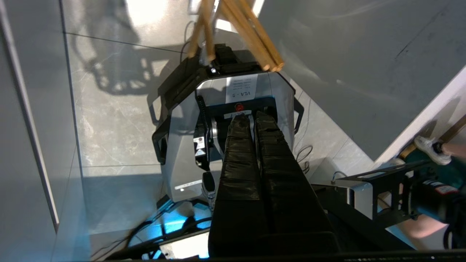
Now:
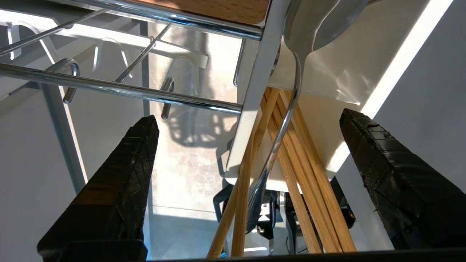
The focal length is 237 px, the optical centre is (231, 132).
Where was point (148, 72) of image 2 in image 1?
[63, 10]
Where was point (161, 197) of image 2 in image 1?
[91, 155]
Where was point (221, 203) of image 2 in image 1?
[160, 140]
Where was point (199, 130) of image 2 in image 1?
[127, 76]
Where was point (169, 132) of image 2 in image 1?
[94, 80]
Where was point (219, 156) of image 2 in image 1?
[150, 103]
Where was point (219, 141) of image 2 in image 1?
[149, 87]
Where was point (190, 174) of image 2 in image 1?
[122, 125]
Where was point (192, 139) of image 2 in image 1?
[121, 86]
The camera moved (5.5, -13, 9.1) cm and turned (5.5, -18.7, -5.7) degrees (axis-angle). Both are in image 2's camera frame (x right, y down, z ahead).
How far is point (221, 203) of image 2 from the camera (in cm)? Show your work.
In image 1: (160, 140)
Lens distortion: small
Without the rotation = (160, 140) rotated by (-5.5, 18.7, 5.7) degrees = (238, 159)
Disparity in y = 159 − 203 = -44 px
Pixels from centre = 159 − 132 = 27 px
Depth = (focal length × move down − pixels from centre × move ahead) ÷ disparity = (237 × (-13) − 27 × 9.1) ÷ (-44) = (-3081 − 245.7) ÷ (-44) = -3326.7 ÷ (-44) = 75.6 cm
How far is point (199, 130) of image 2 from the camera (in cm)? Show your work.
In image 1: (127, 76)
Lens distortion: small
Without the rotation = (127, 76) rotated by (-5.5, 18.7, 5.7) degrees = (216, 98)
Disparity in y = 98 − 130 = -32 px
Pixels from centre = 98 − 132 = -34 px
Depth = (focal length × move down − pixels from centre × move ahead) ÷ disparity = (237 × (-13) − (-34) × 9.1) ÷ (-32) = (-3081 − (-309.4)) ÷ (-32) = -2771.6 ÷ (-32) = 86.6 cm
